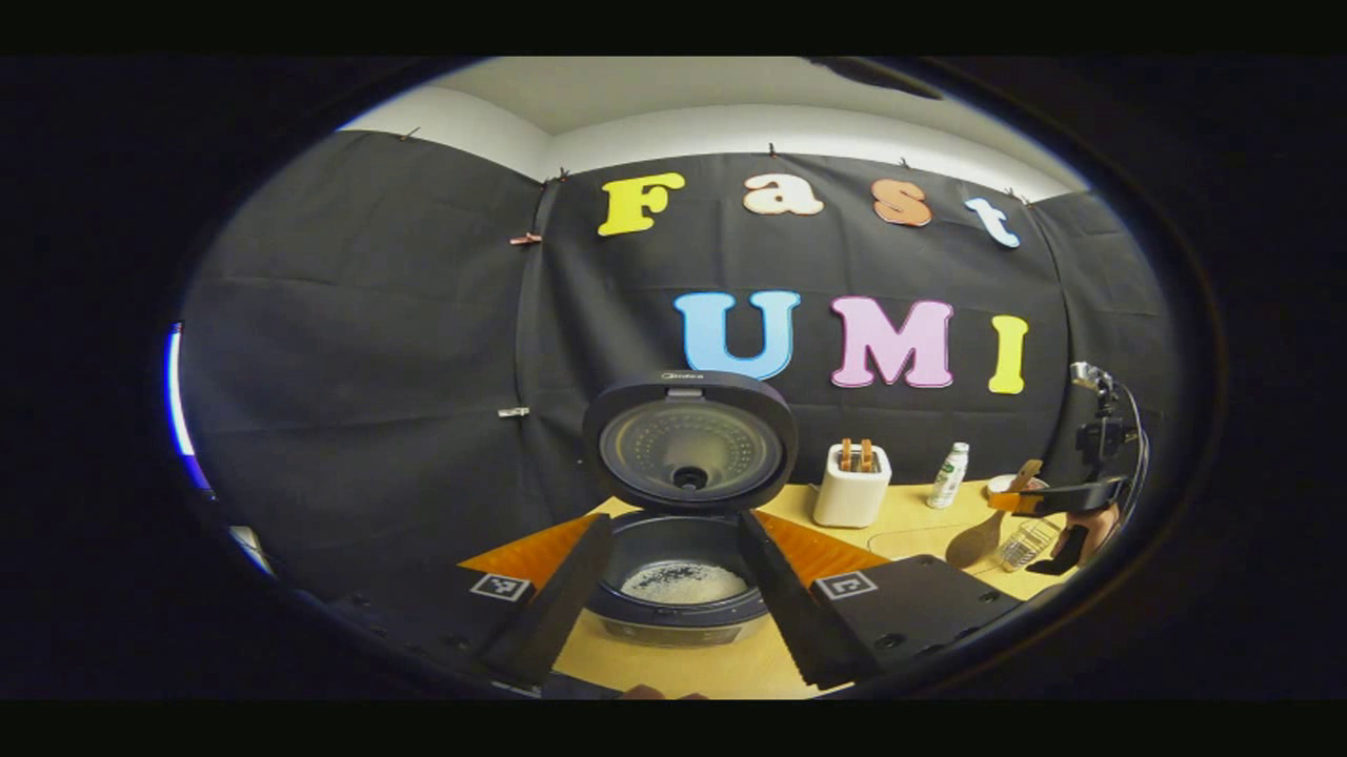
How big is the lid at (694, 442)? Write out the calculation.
Physical size ≈ 24.1 cm
Edge pixels: (585, 442), (796, 442)
Size in pixels = 796 - 585 = 211 px
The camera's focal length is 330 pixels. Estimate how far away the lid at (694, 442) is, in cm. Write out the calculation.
Depth = focal length * physical size / size in pixels = 330 * 24.1 / 211 = 37.7 cm
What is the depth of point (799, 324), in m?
0.84
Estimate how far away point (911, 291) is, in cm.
71.1
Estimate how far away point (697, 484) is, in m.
0.42
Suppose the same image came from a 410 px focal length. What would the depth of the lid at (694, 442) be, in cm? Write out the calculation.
Depth = focal length * physical size / size in pixels = 410 * 24.1 / 211 = 46.8 cm
